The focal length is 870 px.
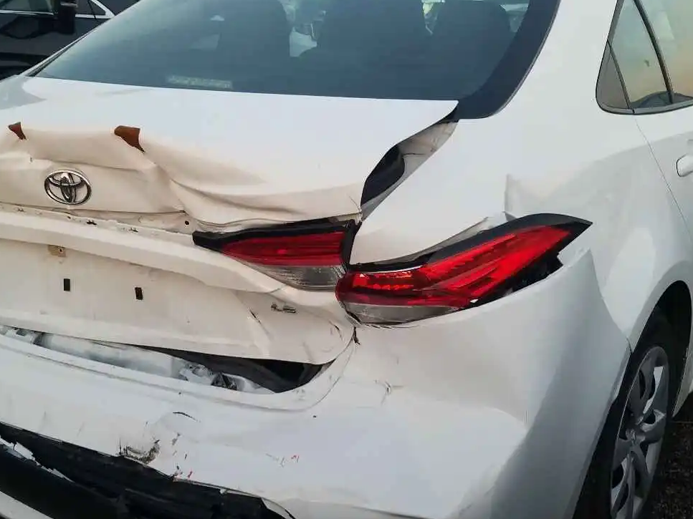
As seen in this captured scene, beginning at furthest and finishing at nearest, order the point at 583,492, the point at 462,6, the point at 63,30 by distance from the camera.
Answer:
the point at 63,30
the point at 462,6
the point at 583,492

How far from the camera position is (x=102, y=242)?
64.9 inches

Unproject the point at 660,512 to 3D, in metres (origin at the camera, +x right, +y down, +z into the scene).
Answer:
(0.87, 0.70, 2.37)

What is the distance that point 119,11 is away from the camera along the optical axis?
18.9ft

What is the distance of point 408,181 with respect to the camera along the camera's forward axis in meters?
1.52

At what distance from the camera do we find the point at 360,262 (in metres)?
1.46

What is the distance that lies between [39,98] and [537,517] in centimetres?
138

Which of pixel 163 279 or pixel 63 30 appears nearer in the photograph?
pixel 163 279

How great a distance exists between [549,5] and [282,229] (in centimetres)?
99

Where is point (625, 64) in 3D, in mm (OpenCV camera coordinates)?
(676, -472, 2118)

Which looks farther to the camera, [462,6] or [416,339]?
[462,6]

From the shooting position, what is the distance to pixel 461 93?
1.80 metres

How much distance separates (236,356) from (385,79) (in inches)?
27.5

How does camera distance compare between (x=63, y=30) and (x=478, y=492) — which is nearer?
(x=478, y=492)

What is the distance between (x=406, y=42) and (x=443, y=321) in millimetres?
855

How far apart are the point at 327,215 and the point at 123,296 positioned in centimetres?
50

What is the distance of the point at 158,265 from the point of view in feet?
5.27

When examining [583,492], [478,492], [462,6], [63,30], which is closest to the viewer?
[478,492]

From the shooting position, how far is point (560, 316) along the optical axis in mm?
1570

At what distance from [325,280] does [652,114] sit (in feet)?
3.54

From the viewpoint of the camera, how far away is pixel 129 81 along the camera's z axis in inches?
81.0

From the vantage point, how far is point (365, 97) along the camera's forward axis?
1.80 m

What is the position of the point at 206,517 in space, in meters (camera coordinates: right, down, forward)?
(-0.25, 0.46, 1.53)
